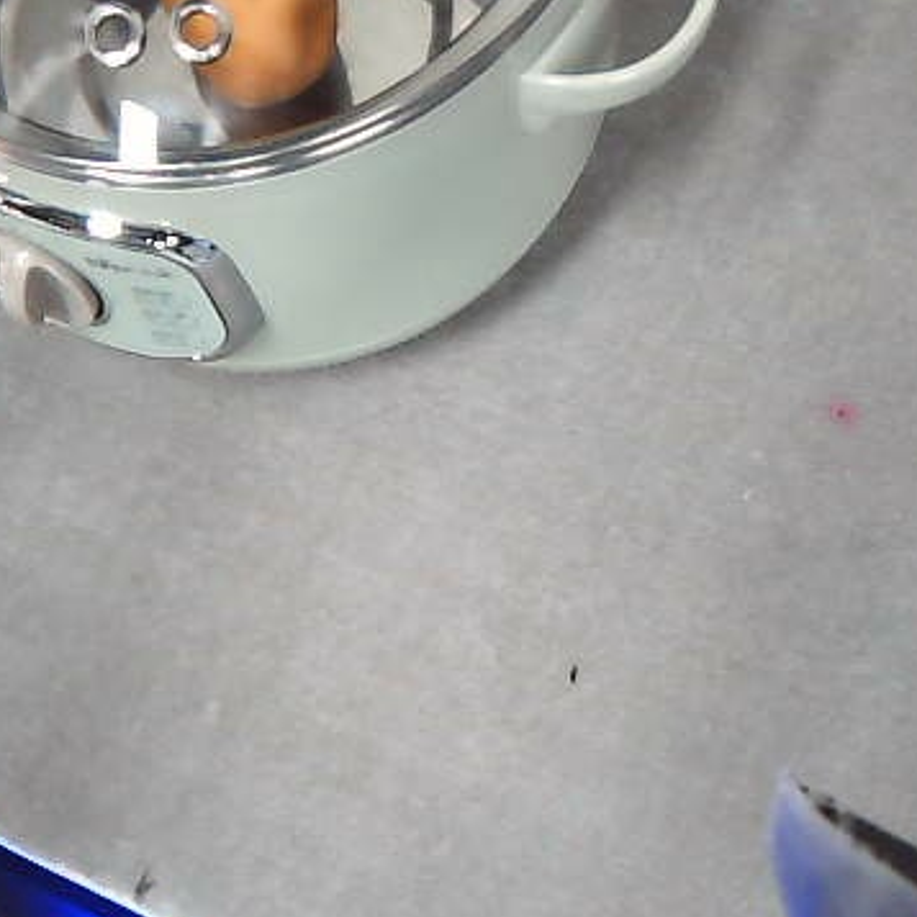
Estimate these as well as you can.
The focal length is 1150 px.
The side offset from the fingertips to the pot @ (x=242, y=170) works out to 1.5 in left.
The side offset from the fingertips to the lid works out to 2.0 in left.
The approach depth from the fingertips to the pot is about 7.9 in.
Only counting the approach direction, the lid is forward of the fingertip plane by 11.1 in.
